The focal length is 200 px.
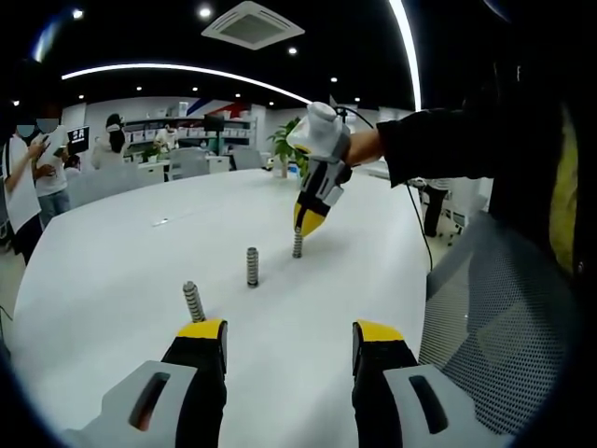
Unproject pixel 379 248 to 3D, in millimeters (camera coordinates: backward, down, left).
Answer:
(-401, 37, -185)

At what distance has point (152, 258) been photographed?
29.2cm

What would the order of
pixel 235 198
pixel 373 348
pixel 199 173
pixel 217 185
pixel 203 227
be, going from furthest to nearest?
pixel 199 173 → pixel 217 185 → pixel 235 198 → pixel 203 227 → pixel 373 348

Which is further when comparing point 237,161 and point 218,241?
point 237,161

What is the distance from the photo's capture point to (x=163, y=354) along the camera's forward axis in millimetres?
141

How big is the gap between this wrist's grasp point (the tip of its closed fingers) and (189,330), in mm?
67

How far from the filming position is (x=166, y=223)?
1.413 ft

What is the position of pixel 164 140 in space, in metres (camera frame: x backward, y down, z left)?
(-3.538, -2.150, 3.057)

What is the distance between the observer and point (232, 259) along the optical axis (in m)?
0.33

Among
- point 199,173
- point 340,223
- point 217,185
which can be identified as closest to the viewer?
point 340,223

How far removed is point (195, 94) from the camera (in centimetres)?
436.9

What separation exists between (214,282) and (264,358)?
142 mm

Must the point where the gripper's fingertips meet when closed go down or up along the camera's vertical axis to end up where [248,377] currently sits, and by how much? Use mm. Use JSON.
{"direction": "down", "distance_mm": 76}

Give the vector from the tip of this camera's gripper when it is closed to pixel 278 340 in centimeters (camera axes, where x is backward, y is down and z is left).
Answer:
(-7.2, 5.7, 2.1)

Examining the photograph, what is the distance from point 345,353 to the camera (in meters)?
0.17

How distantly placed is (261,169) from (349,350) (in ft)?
4.85

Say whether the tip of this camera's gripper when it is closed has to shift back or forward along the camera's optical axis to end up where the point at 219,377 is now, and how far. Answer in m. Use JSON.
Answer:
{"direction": "back", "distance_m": 0.047}

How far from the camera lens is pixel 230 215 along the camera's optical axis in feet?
1.69

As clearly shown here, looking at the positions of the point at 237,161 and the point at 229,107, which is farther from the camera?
the point at 229,107

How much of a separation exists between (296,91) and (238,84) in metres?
1.80

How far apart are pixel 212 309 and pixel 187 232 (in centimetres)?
24.5

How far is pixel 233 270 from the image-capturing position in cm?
29.5

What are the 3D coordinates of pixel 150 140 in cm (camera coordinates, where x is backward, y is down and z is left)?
(-395.7, -253.7, 399.7)

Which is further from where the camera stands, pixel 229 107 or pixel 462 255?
pixel 229 107

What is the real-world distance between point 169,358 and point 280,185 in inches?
35.78

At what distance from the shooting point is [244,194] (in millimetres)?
720

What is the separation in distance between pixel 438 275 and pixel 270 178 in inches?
38.80
